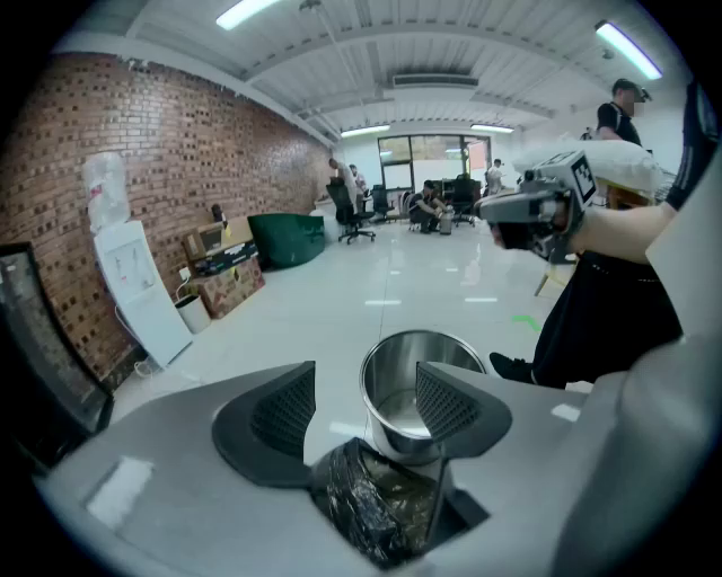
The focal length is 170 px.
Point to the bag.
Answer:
(378, 508)

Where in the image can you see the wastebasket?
(390, 383)

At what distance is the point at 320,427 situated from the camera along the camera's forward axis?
447mm

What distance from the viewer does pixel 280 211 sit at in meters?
2.449

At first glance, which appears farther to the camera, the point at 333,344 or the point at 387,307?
the point at 387,307

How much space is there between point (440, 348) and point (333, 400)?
426 millimetres

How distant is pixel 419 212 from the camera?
300.3 centimetres

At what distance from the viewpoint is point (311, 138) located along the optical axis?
10.899 ft

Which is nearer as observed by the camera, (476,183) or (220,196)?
(220,196)

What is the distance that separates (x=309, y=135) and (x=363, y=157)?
192.6 cm

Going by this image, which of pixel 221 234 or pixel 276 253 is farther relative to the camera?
pixel 276 253

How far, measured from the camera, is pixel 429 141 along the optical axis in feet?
13.541

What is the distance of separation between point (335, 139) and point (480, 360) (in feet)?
20.556

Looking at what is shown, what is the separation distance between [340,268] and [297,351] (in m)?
1.100

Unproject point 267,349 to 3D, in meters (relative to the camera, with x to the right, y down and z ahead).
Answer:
(-0.504, 0.353, 0.791)

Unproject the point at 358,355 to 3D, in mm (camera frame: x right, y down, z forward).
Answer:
(-26, 325, 723)

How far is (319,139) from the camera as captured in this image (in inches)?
143.28

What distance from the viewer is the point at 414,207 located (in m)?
3.021

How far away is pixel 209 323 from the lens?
1027mm
